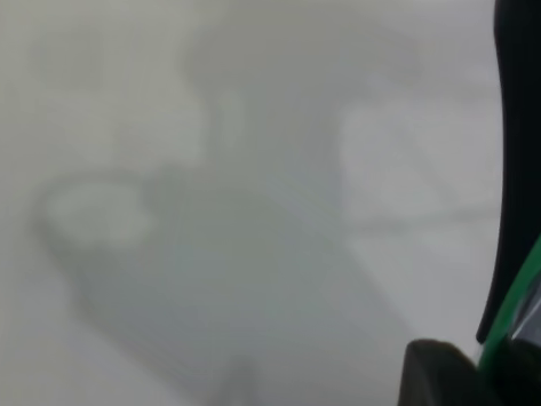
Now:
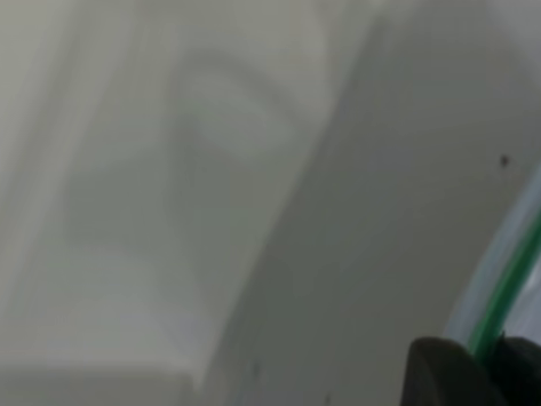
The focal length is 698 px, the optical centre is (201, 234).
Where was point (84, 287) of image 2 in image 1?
out of view
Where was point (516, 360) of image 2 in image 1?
on the gripper
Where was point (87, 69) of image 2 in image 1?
out of view
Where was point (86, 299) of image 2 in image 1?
out of view
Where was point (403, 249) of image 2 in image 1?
out of view
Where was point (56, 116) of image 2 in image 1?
out of view
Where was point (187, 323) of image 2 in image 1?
out of view
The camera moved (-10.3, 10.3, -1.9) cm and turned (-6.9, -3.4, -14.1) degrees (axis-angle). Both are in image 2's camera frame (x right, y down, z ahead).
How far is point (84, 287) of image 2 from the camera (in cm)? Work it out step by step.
In image 1: out of view, so can't triangulate
Depth by eye ≈ 24.7 cm
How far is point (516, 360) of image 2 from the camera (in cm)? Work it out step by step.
In image 1: it moves with the camera, so can't triangulate
Depth by eye ≈ 10.9 cm
